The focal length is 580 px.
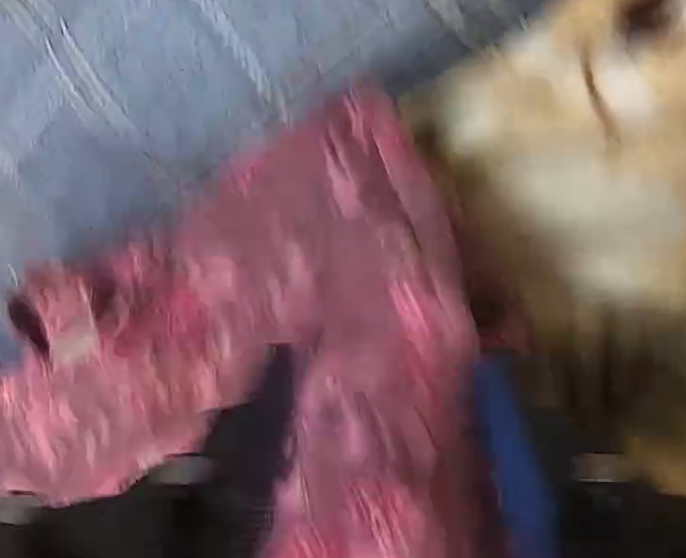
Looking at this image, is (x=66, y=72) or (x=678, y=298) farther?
(x=66, y=72)

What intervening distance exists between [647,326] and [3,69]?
0.852ft

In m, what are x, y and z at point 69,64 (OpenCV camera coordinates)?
(-0.112, -0.083, 0.205)

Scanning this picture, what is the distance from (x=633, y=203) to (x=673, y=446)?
2.47 inches

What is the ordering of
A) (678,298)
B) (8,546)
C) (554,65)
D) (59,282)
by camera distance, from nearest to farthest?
(8,546), (678,298), (554,65), (59,282)

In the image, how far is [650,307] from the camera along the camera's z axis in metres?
0.127

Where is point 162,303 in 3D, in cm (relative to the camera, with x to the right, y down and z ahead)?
(-7.4, 1.1, 23.3)

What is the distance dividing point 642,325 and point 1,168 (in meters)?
0.274

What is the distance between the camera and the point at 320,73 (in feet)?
0.622

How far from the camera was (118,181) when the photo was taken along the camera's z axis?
23.9cm

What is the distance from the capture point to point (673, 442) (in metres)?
0.114

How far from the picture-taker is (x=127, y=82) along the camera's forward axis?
0.677 feet

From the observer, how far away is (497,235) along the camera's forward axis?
6.38 inches

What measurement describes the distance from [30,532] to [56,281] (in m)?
0.230

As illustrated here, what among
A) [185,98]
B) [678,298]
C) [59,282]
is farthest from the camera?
[59,282]

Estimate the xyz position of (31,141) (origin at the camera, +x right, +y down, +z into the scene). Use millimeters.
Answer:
(-143, -58, 232)

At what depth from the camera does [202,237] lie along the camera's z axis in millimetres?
227

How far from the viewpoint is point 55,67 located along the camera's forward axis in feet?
0.679

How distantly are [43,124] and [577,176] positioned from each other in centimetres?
21.6

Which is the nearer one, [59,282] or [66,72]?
[66,72]

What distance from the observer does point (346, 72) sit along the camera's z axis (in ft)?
0.616

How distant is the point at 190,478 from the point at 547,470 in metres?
0.054

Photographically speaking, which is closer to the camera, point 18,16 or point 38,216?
point 18,16
